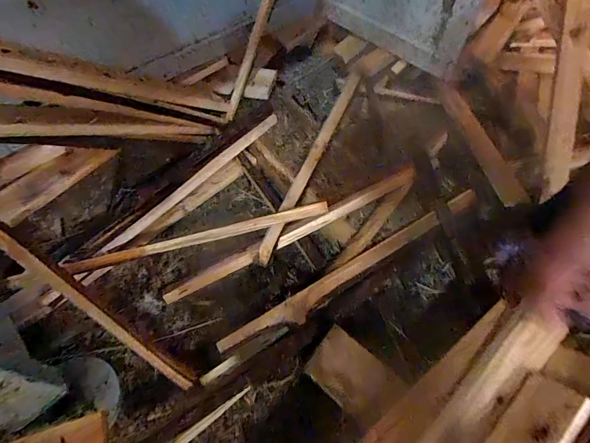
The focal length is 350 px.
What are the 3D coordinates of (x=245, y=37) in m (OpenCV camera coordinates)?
(-0.098, -0.364, 0.687)

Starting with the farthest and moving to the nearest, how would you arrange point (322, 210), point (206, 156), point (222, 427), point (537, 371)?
point (206, 156)
point (322, 210)
point (222, 427)
point (537, 371)

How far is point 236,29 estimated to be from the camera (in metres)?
0.668

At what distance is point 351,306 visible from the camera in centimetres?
57.4

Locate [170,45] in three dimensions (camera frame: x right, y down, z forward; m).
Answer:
(-0.217, -0.306, 0.604)

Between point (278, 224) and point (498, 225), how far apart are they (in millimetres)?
381

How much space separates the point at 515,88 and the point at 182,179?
718mm

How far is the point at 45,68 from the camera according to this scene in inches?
17.20

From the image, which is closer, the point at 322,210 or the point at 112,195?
the point at 322,210

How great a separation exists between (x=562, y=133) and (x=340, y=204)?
0.444m

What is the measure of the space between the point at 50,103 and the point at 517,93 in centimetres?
86.3

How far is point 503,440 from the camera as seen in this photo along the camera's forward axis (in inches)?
13.82

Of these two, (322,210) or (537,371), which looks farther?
(322,210)

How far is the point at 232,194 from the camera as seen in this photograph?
2.143 ft

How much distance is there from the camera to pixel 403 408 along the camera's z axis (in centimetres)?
39.9

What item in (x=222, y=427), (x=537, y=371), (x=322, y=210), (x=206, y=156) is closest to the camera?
(x=537, y=371)

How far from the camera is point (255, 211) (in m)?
0.636

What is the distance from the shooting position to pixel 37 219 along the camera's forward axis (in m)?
0.586

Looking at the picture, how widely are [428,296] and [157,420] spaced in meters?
0.436

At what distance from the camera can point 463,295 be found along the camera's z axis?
1.824ft

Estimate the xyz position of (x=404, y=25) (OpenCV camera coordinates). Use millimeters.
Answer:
(206, -367, 653)

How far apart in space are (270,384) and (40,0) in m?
0.577

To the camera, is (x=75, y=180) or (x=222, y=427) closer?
(x=222, y=427)
